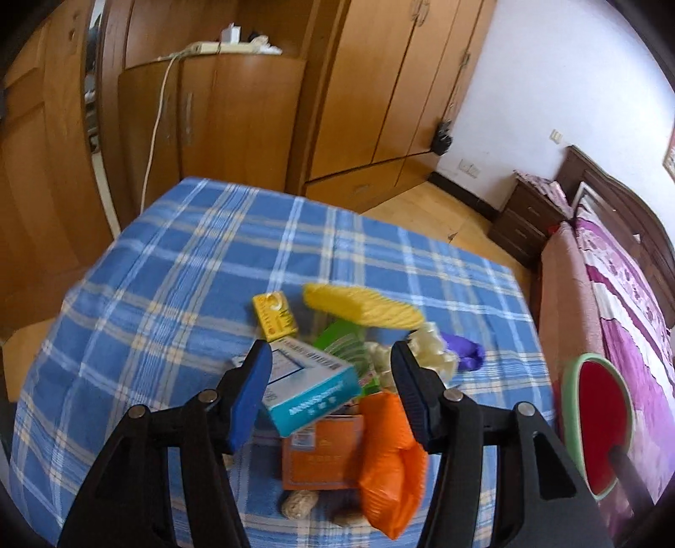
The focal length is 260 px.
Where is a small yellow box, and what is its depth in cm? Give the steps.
Pixel: (275, 316)
Edges: (257, 321), (290, 310)
Span in the image = √((290 - 257)² + (321 - 310)²) = 35 px
Real span ≈ 2.9 cm
Distance = focal length · real span / span in the image = 260 · 2.9 / 35 = 21.5 cm
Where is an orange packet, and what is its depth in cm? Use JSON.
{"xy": [323, 453], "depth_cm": 11.2}
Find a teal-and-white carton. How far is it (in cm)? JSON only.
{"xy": [310, 386], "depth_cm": 11.5}
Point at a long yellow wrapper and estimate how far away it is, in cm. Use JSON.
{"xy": [363, 312], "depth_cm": 17.0}
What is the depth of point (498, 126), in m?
1.43
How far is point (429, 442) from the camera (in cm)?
6.3
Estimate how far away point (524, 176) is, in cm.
136.7
